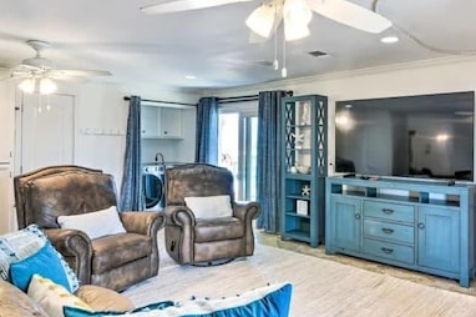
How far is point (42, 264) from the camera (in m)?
1.854
